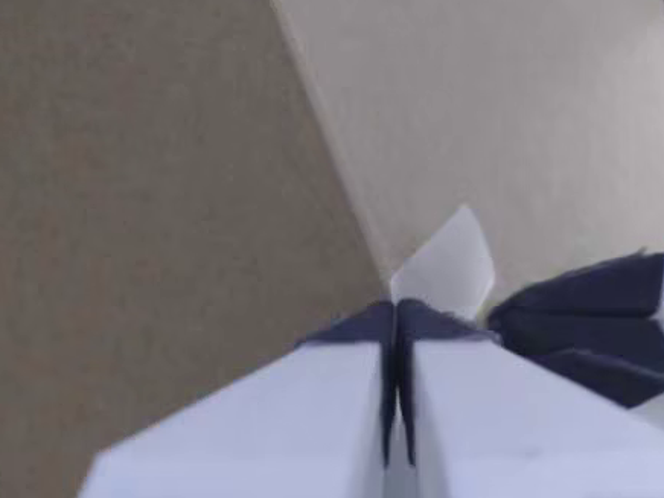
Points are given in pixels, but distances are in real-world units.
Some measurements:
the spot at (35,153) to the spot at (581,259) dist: 0.137 m.
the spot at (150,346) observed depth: 0.201 m.
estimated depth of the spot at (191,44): 0.188 m.
